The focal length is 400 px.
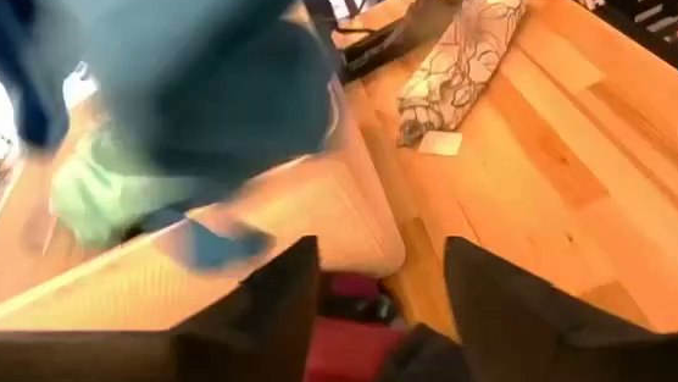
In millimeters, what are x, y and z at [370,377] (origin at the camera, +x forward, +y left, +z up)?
(297, -24, -140)

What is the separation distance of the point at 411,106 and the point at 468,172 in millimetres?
113

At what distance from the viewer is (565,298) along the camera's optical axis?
6.8 centimetres

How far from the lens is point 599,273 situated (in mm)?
337

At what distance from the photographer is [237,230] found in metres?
0.289

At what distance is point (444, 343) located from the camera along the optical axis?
0.299 metres

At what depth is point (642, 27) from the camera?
461 millimetres

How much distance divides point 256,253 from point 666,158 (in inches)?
15.38

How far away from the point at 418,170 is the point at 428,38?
25.6 cm

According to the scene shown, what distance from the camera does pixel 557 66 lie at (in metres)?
0.484

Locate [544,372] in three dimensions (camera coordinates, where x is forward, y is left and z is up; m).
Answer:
(0.061, -0.032, -0.029)

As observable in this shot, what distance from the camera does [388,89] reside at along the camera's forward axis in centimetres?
59.9

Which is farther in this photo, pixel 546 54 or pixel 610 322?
pixel 546 54

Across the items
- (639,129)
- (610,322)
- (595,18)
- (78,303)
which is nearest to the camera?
(610,322)

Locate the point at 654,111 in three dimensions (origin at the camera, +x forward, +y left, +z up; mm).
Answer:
(396, -327, 82)

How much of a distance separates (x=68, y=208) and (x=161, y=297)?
200mm

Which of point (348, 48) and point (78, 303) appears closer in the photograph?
point (78, 303)

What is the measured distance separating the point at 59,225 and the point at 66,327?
16.9cm

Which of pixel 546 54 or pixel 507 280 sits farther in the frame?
pixel 546 54

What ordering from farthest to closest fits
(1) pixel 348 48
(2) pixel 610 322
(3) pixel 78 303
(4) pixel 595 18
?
1. (1) pixel 348 48
2. (4) pixel 595 18
3. (3) pixel 78 303
4. (2) pixel 610 322

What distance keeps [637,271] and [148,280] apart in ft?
1.309

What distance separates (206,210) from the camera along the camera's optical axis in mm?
268

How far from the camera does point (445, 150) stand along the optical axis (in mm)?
485
